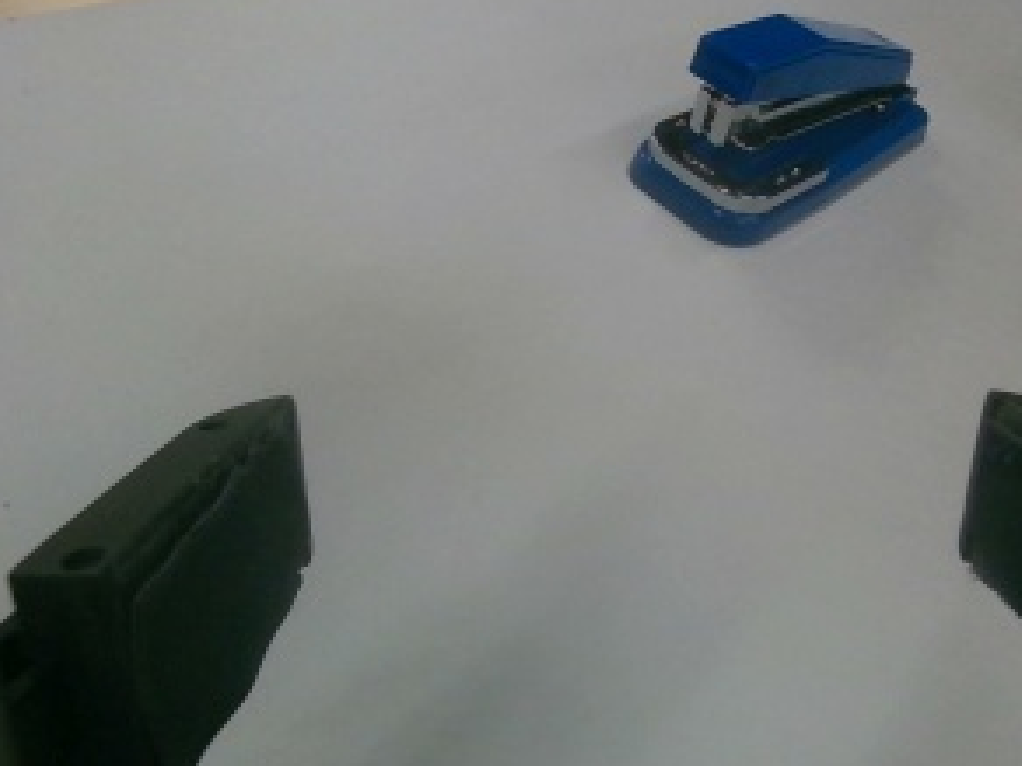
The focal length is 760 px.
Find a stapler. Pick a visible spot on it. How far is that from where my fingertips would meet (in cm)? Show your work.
Where the fingertips would meet: pixel (629, 425), depth ≈ 11.2 cm
Stapler: pixel (803, 117), depth ≈ 26.5 cm
Ahead = object depth - fingertip depth = 26.5 - 11.2 = 15.3 cm
Right of the fingertips ≈ 7.6 cm
Down from the fingertips ≈ -9.9 cm
Total distance = √(ahead² + right² + down²) = √(15.3² + 7.6² + (-9.9)²) = 19.7 cm
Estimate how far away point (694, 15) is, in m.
0.367
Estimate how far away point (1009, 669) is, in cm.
16.6
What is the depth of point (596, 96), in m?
0.307
